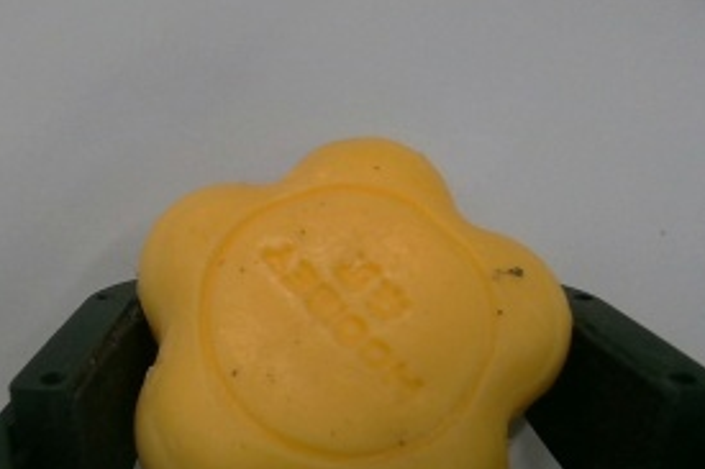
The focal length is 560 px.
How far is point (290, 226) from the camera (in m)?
0.072
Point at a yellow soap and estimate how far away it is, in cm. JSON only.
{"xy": [362, 321], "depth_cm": 6.8}
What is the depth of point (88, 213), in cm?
11.9
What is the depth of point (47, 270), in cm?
11.4
